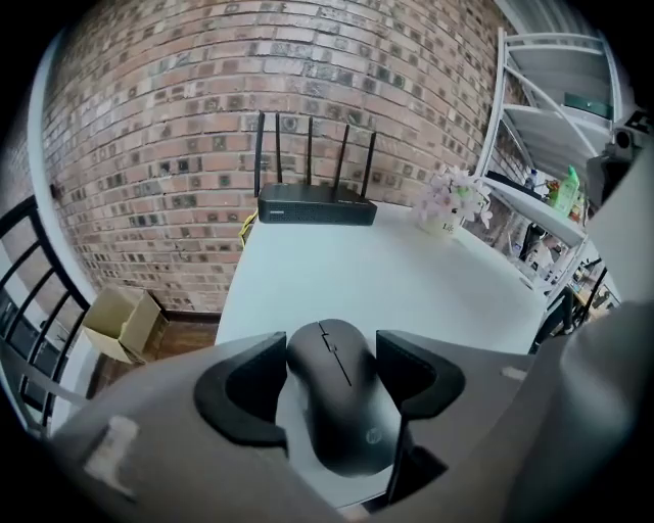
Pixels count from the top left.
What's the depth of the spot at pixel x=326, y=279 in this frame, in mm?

roughly 185 millimetres

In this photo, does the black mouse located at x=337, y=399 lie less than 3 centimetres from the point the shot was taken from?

no

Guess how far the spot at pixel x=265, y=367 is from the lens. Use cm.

roughly 6.5 centimetres

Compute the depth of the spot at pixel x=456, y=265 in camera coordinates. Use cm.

roughly 27.3 centimetres

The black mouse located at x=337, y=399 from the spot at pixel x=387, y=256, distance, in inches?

roughly 8.8 inches

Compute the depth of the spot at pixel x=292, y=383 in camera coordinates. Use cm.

roughly 8.7 centimetres

